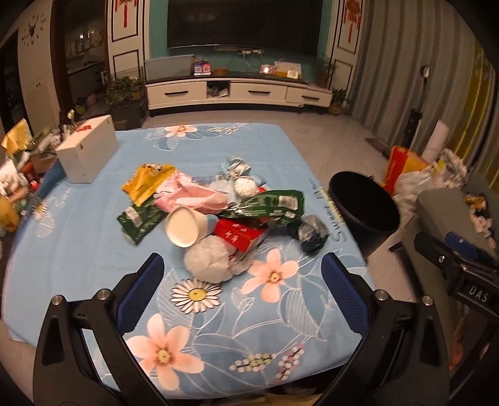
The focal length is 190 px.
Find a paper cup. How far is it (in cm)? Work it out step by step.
Location: (187, 225)
Endpoints: (183, 248), (194, 209)
Size in pixels = √((194 − 183)² + (248 − 209)²) = 41 px
Actual size ≈ 5.2 cm
Depth = focal length × actual size ÷ size in pixels = 190 × 5.2 ÷ 41 = 24.1 cm
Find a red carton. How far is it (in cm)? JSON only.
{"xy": [240, 234], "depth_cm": 25.0}
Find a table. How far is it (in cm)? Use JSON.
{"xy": [94, 237], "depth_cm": 28.5}
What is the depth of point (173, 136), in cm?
55.1
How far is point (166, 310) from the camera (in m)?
0.223
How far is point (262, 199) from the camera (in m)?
0.279
